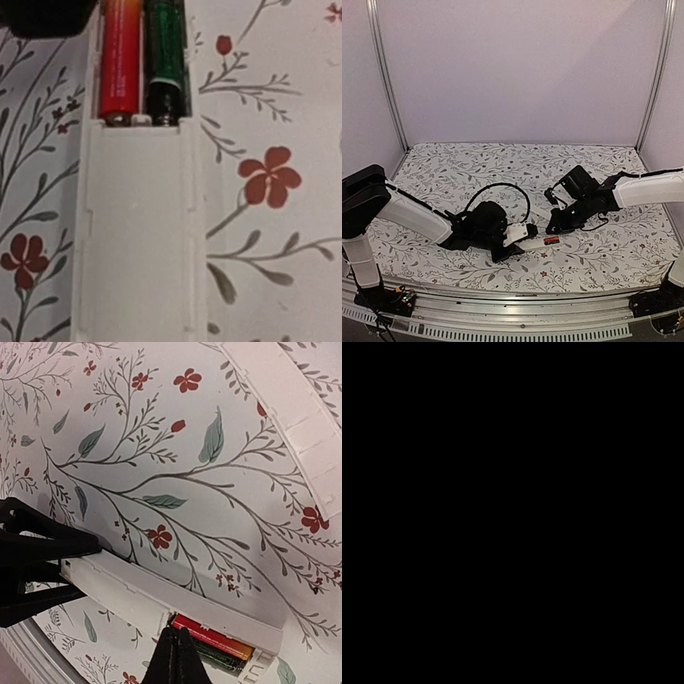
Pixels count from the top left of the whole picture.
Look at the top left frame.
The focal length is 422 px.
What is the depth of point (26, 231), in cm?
12.1
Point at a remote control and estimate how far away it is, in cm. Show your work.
Location: (138, 311)
Edges: (75, 230), (205, 230)
Apparent size = 205 − 75 = 130 px
Physical size ≈ 2.8 cm
Distance = focal length × physical size / apparent size = 422 × 2.8 / 130 = 9.1 cm
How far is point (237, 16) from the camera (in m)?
0.134
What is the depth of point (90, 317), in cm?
8.4
